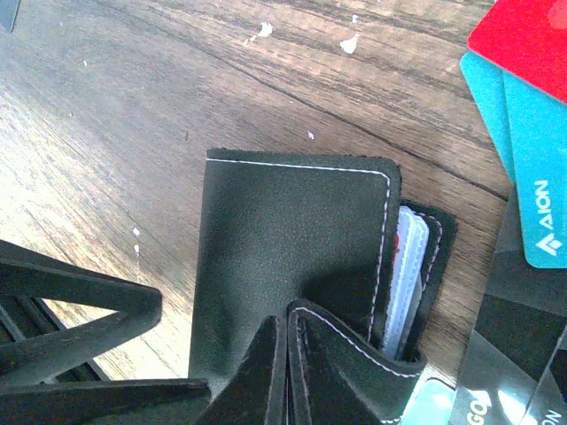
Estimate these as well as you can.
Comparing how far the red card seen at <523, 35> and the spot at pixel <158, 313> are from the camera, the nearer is the red card seen at <523, 35>.
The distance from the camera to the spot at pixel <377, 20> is 10.4 centimeters.
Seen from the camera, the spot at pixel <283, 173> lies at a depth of 10.2 centimeters.
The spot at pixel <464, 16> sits 9.3 centimeters from the camera.
